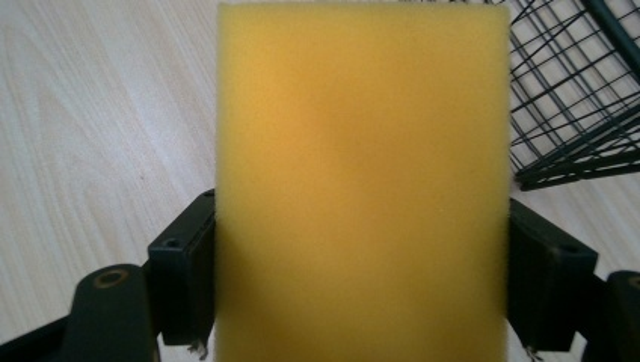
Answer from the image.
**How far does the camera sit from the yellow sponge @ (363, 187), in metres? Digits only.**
0.071

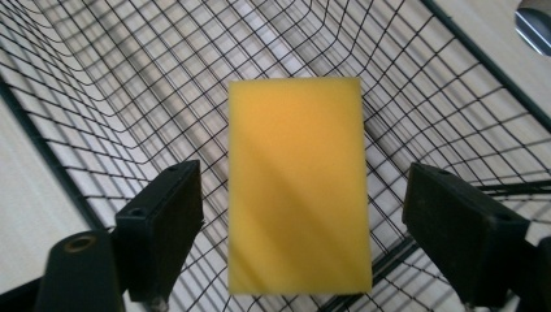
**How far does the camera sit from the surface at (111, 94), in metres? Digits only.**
0.184

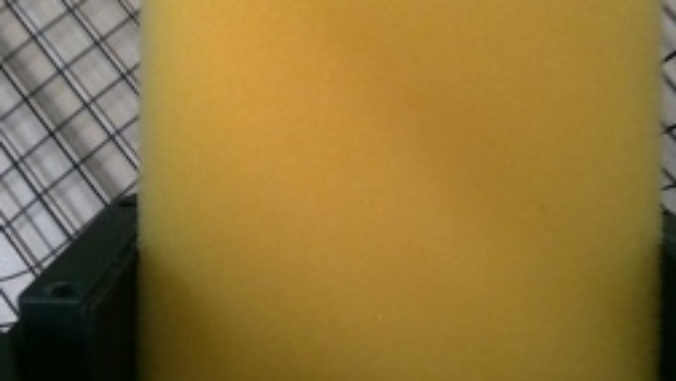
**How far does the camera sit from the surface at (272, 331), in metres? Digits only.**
0.072

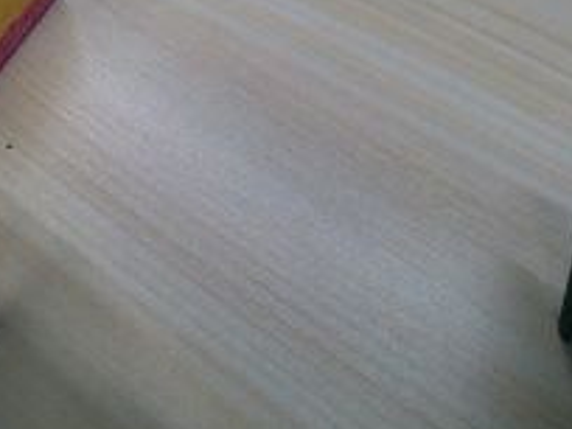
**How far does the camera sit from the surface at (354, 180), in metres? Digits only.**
0.111

